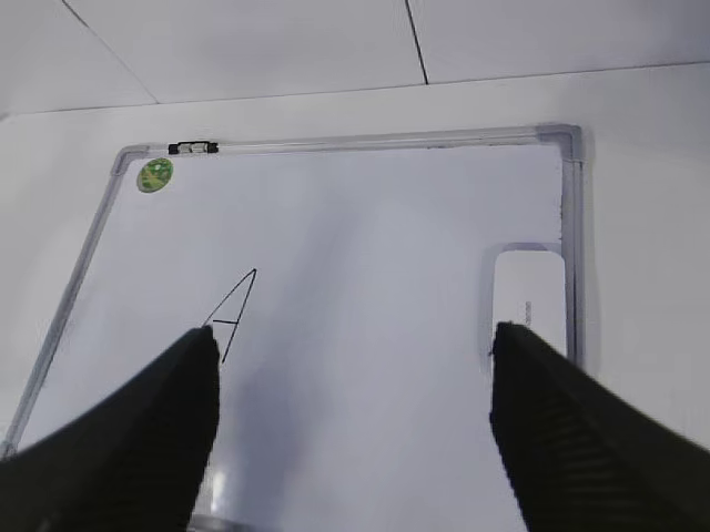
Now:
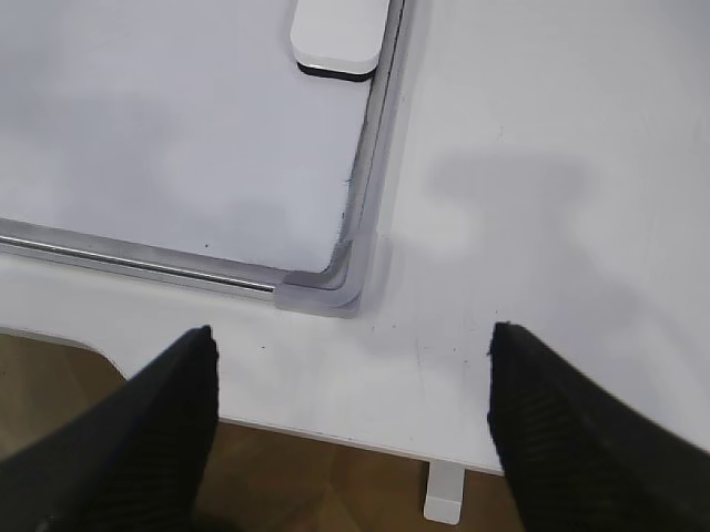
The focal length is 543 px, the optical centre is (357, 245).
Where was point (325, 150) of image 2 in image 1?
hidden
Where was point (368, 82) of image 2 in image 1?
hidden
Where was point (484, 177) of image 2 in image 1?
hidden
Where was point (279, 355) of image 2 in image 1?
out of view
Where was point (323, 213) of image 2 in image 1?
out of view
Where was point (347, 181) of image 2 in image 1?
hidden
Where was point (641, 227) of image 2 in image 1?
out of view
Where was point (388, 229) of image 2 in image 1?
out of view
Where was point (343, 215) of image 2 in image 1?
out of view
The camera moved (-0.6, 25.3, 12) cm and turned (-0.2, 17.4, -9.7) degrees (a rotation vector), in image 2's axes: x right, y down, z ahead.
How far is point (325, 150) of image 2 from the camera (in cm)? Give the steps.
In image 1: hidden, so can't triangulate
Depth by eye ≈ 34.9 cm
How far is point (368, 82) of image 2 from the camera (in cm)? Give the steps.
In image 1: hidden, so can't triangulate
Depth by eye ≈ 37.9 cm
